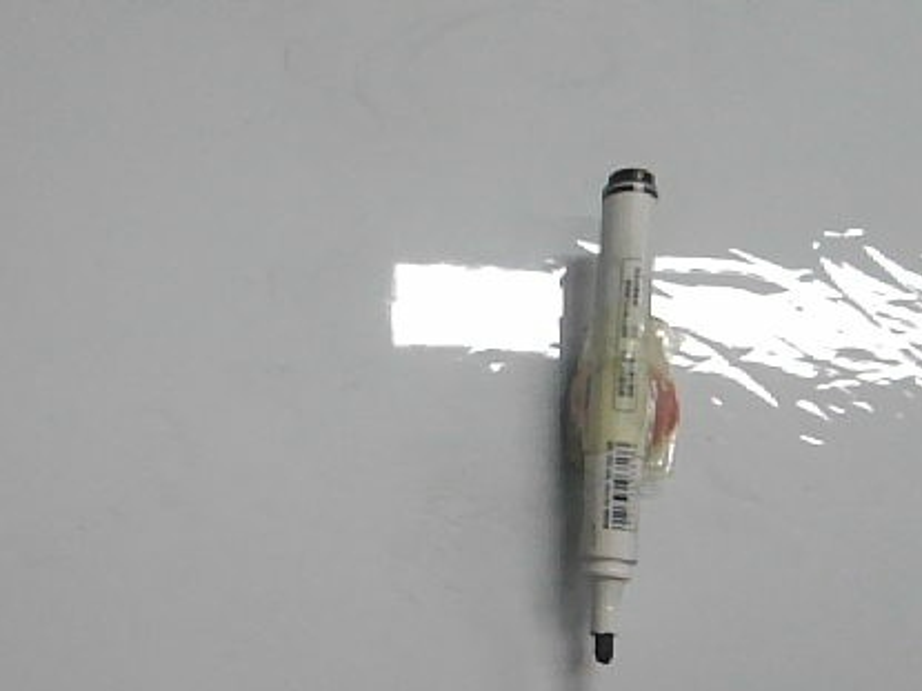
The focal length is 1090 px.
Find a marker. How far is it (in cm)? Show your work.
Pixel: (623, 354)
Edge pixels: (596, 658), (640, 169)
Apparent span = √((640 - 596)² + (658 - 169)²) = 491 px
True span ≈ 13.5 cm
Depth = focal length · true span / apparent span = 1090 · 13.5 / 491 = 30.0 cm
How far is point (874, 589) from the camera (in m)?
0.304
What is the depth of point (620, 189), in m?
0.305
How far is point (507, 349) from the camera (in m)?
0.322
